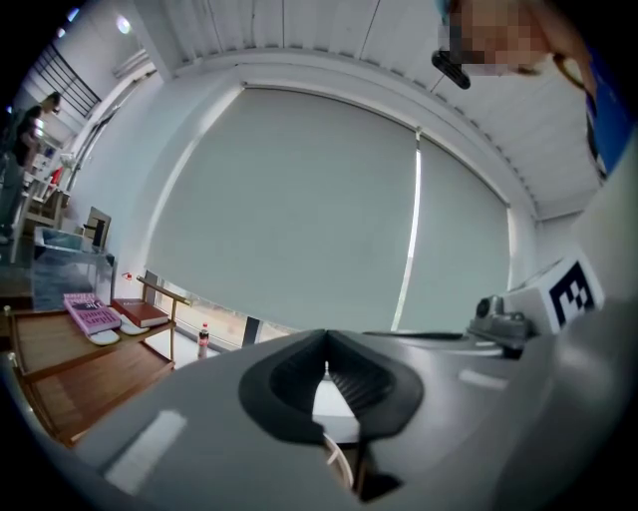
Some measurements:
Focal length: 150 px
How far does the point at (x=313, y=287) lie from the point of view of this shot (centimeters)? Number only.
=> 80.4
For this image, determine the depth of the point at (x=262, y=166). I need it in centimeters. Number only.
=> 83.6
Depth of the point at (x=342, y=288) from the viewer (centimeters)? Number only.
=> 82.5
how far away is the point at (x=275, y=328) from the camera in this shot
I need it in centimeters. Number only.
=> 92.9
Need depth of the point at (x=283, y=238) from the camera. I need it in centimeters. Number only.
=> 80.9
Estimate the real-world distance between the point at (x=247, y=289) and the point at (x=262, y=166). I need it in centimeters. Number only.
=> 75.9
